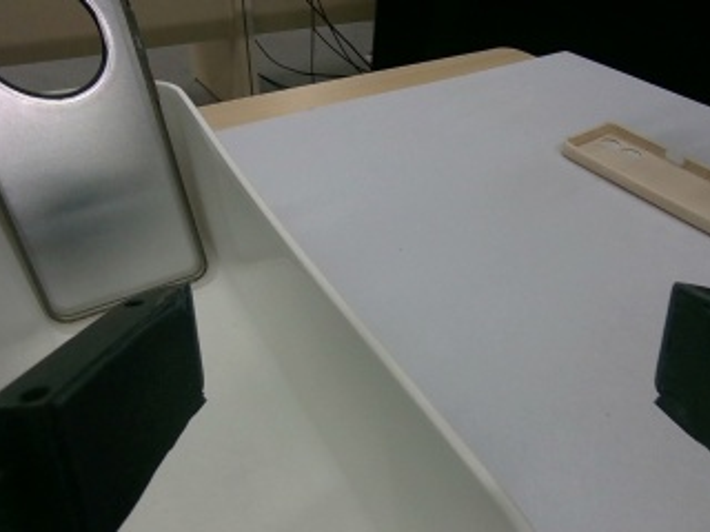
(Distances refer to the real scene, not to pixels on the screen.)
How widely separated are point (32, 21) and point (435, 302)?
1.557 m

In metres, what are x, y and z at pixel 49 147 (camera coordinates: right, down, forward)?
(-0.138, -0.054, 0.229)

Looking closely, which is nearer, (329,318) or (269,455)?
(329,318)

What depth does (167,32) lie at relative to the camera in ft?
4.947

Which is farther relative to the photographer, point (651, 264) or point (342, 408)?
point (651, 264)

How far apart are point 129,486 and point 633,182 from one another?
15.85 inches

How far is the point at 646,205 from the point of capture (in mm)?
361

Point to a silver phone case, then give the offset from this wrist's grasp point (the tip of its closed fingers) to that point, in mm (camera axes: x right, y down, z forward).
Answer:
(76,167), offset (-148, -54, 122)

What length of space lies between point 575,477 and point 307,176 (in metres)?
0.269

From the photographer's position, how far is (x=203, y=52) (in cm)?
192.4

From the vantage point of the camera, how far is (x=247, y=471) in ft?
0.659

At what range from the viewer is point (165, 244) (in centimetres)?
26.1

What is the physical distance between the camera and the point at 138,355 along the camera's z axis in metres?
0.075

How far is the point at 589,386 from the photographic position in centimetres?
23.6

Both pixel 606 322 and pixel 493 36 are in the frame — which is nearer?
pixel 606 322

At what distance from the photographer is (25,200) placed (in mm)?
228

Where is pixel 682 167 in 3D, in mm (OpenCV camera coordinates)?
(284, -86, 395)

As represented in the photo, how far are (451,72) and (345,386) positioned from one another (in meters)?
0.543
